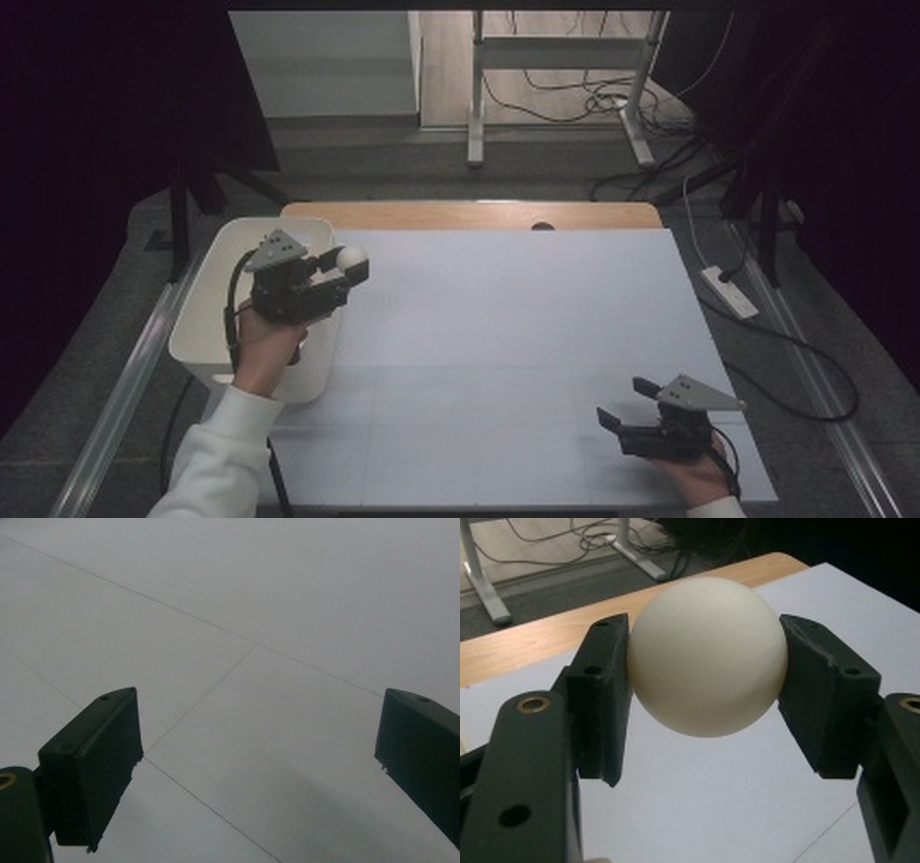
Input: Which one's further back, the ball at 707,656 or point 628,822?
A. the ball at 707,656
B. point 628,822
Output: B.
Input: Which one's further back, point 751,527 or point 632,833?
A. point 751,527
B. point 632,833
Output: A.
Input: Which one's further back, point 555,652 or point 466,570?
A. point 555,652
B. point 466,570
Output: B.
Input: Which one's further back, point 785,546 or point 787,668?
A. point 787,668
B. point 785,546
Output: B.
